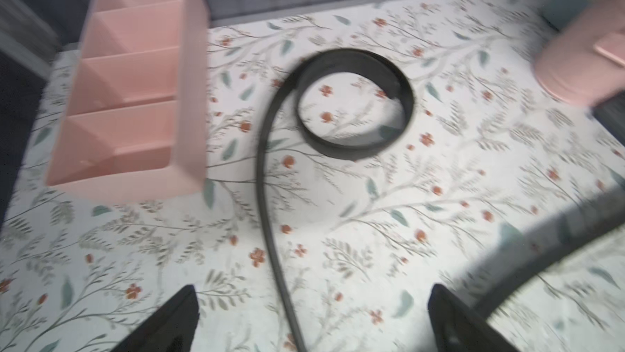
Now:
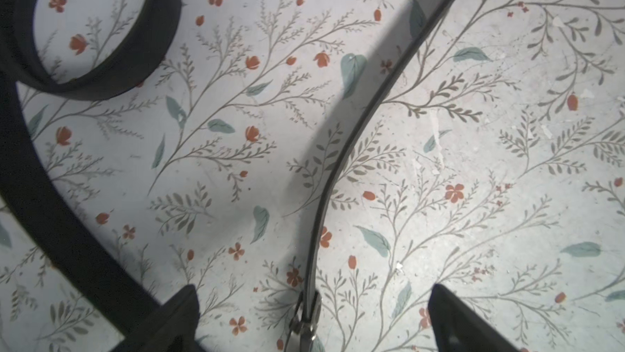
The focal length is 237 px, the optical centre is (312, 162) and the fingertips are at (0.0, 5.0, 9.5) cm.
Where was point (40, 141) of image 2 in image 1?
[271, 156]
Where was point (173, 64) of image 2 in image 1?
[382, 161]
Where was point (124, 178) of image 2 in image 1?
[316, 211]
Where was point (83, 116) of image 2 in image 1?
[307, 157]
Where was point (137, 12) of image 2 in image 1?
[373, 122]
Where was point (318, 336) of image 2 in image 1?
out of view
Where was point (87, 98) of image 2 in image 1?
[318, 149]
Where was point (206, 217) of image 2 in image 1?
[363, 275]
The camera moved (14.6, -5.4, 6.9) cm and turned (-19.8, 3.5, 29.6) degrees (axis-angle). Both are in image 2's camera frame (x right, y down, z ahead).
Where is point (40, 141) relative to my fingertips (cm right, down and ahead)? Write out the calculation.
Match in image 1: (271, 156)
Lens distortion: small
With the camera's turn undone = (271, 156) rotated by (19.8, -3.5, -29.6) degrees = (235, 100)
Disparity in x = 235 - 40 = 195 px
Pixels from centre = 235 - 312 = -77 px
Depth = (focal length × move right - pixels from centre × move ahead) / disparity = (237 × 14.6 - (-77) × 6.9) / 195 = (3460.2 - (-531.3)) / 195 = 3991.5 / 195 = 20.5 cm
Right of the camera ≈ -23.7 cm
Down from the camera ≈ -1.7 cm
Offset = (right, down, depth) - fingertips = (-23.7, -1.7, 20.5) - (0.0, 5.0, 9.5) = (-23.7, -6.7, 11.0) cm
If I closed now, would that point be between the fingertips? no
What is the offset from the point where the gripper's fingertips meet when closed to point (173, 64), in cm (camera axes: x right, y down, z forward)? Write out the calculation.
Match in image 1: (382, 161)
Lens distortion: small
With the camera's turn undone = (382, 161) rotated by (19.8, -3.5, -29.6) degrees = (340, 45)
Disparity in x = 340 - 173 = 167 px
Pixels from centre = 340 - 312 = 28 px
Depth = (focal length × move right - pixels from centre × move ahead) / disparity = (237 × 14.6 - 28 × 6.9) / 167 = (3460.2 - 193.2) / 167 = 3267 / 167 = 19.6 cm
Right of the camera ≈ -11.5 cm
Down from the camera ≈ -7.6 cm
Offset = (right, down, depth) - fingertips = (-11.5, -7.6, 19.6) - (0.0, 5.0, 9.5) = (-11.5, -12.6, 10.1) cm
If I closed now, would that point be between the fingertips? no
